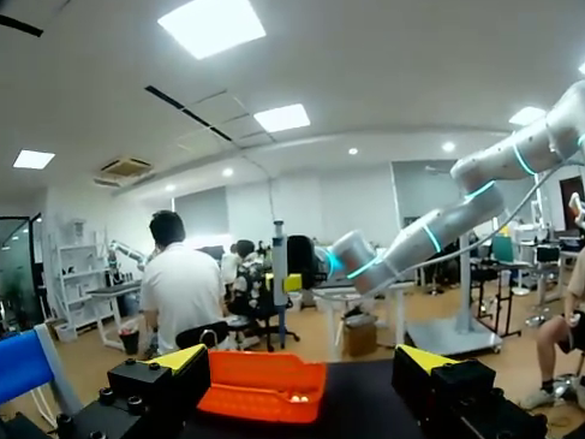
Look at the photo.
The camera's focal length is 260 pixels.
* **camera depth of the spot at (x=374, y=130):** 3.56 metres.
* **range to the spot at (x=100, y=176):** 3.48 metres.
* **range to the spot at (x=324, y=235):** 5.25 metres.
